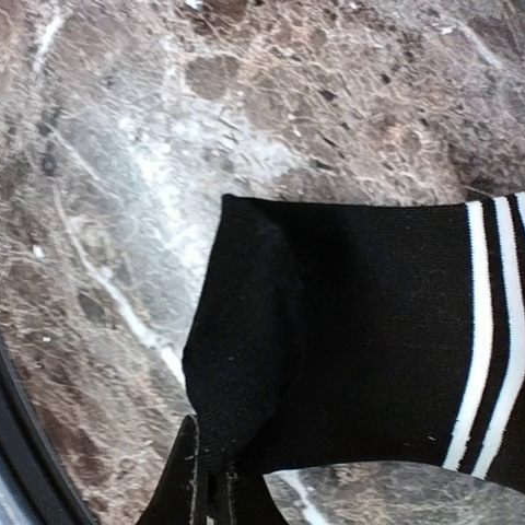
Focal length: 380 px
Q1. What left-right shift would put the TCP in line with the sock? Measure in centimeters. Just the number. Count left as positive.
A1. -4.0

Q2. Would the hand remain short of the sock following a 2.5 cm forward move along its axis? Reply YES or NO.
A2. NO.

